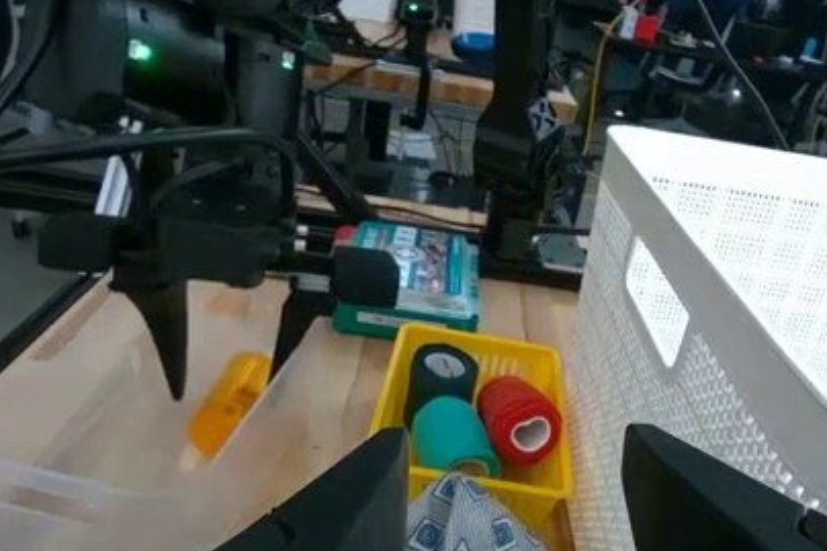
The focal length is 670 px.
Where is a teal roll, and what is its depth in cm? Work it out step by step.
Position in the image: (451, 437)
Edge pixels: (414, 428), (487, 439)
Size in the image = sqrt((487 - 414)^2 + (439 - 428)^2) = 74 px
True size: about 4.6 cm
Depth = focal length * true size / size in the image = 670 * 4.6 / 74 = 41.6 cm
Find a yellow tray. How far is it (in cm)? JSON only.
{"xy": [533, 488], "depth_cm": 36.9}
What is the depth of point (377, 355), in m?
0.55
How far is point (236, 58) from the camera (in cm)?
32.5
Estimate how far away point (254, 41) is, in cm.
32.6
